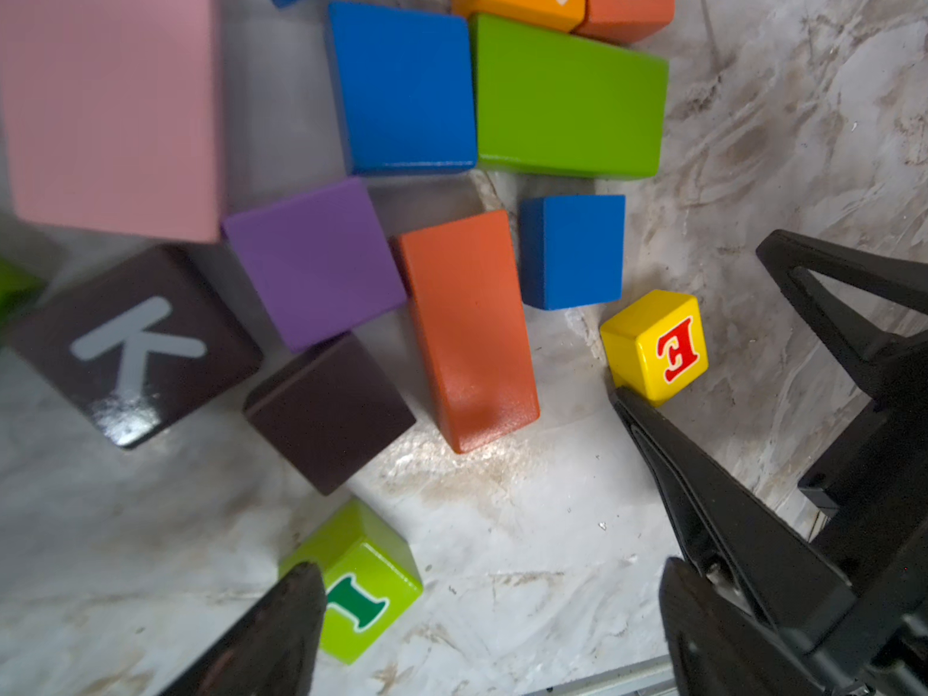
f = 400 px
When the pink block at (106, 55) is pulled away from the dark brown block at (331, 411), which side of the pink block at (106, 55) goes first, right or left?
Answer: left
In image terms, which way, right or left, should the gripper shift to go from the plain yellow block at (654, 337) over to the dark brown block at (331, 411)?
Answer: left
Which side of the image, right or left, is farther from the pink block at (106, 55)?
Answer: right
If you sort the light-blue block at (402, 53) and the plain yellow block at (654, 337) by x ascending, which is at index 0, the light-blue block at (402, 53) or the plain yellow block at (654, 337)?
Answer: the light-blue block
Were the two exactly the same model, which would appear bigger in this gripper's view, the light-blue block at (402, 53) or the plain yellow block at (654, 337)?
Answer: the light-blue block
